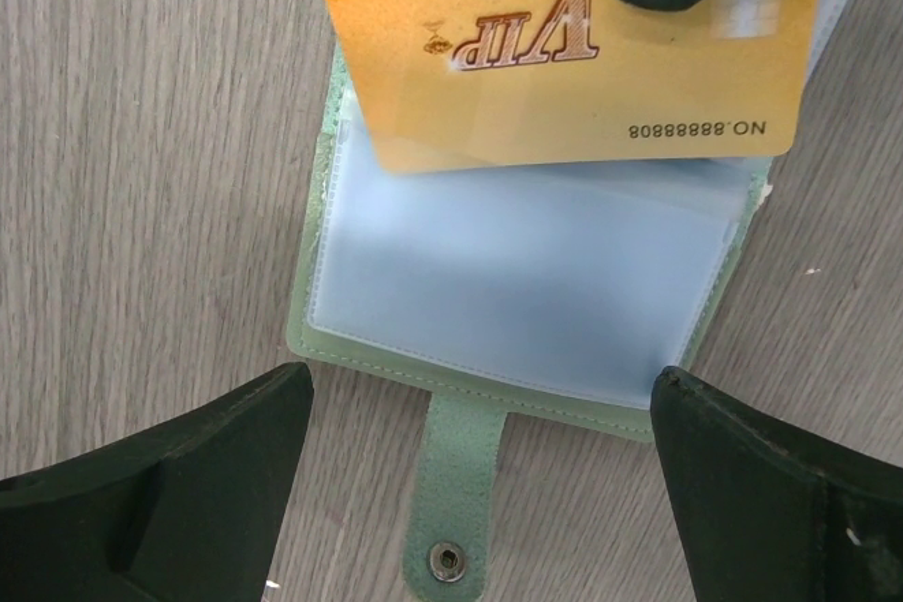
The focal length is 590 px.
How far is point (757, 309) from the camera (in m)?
0.155
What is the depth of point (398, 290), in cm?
14.3
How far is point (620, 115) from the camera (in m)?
0.113
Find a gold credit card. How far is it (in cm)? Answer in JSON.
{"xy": [517, 70], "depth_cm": 11.2}
